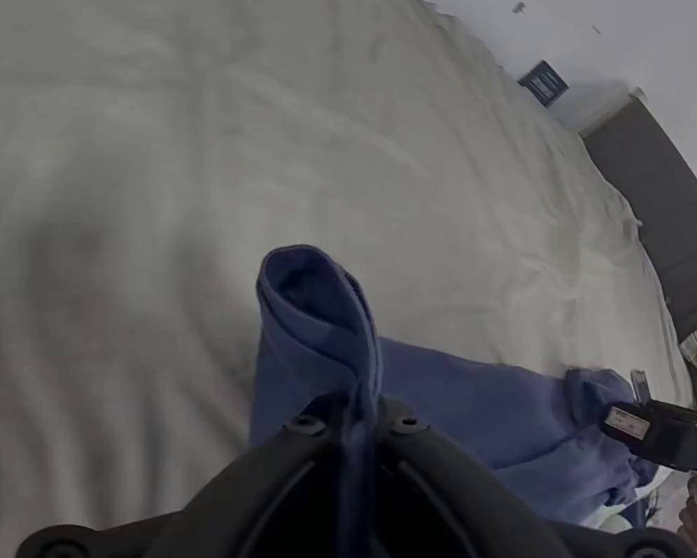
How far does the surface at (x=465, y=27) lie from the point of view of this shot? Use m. Roughly 0.995 metres from the viewpoint.
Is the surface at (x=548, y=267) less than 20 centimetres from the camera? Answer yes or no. No
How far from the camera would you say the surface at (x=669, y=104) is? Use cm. Its depth is about 120.5 centimetres.
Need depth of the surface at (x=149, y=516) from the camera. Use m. It's about 0.142 metres away.
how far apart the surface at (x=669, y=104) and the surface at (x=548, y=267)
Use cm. Roughly 145.3 centimetres.
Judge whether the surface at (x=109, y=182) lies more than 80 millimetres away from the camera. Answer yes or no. Yes
